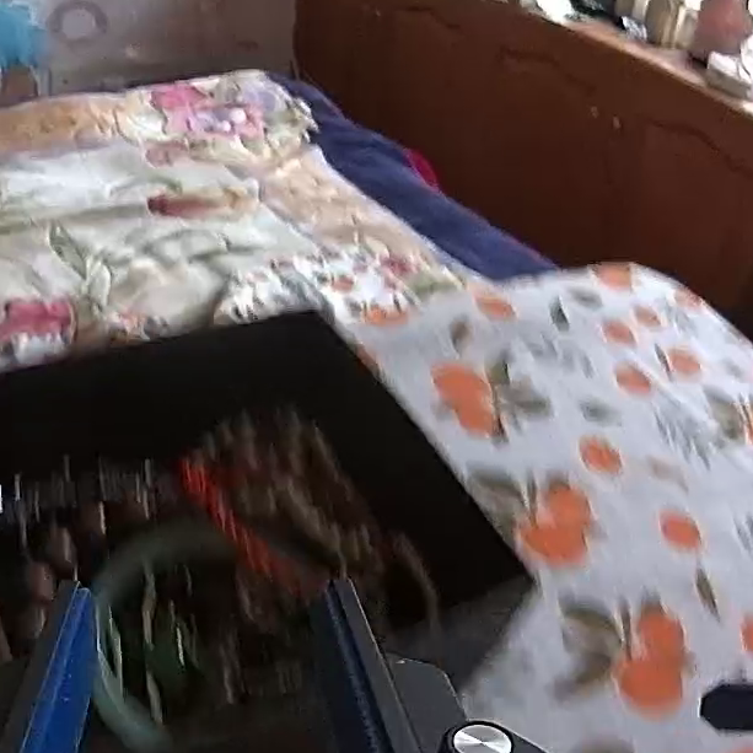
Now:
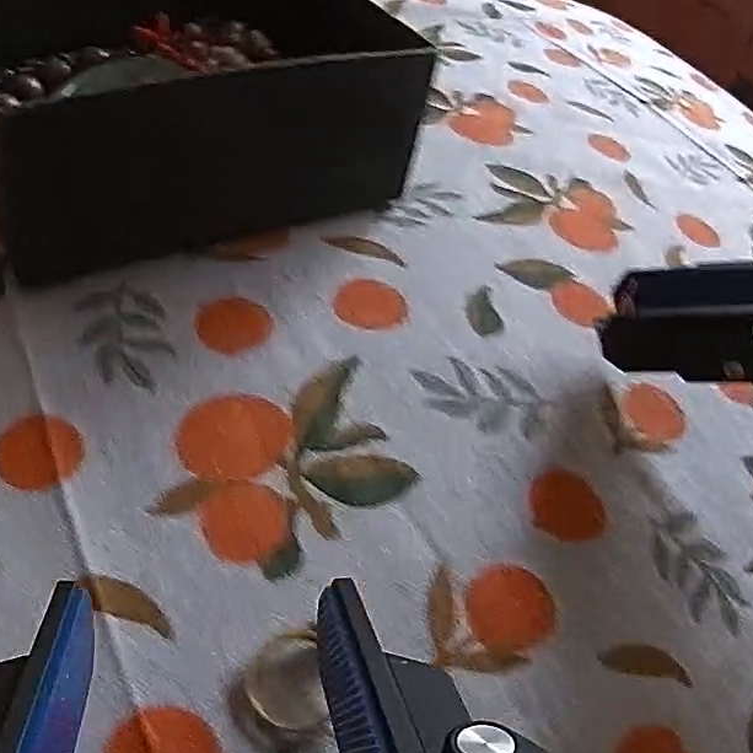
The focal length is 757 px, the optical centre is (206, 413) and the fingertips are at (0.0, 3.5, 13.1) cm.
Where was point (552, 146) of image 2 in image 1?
[625, 549]
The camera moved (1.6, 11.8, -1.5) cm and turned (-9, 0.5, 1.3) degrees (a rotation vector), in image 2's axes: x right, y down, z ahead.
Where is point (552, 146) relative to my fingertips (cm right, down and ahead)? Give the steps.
Same point in image 1: (625, 549)
Lens distortion: too large to triangulate
Depth by eye ~ 27.4 cm
Right of the camera ~ 14.2 cm
Down from the camera ~ -11.0 cm
From the fingertips = (right, down, depth) - fingertips = (14.2, -11.0, 27.4) - (0.0, 3.5, 13.1) = (14.2, -14.5, 14.3) cm
Would the fingertips close on that exact spot? no
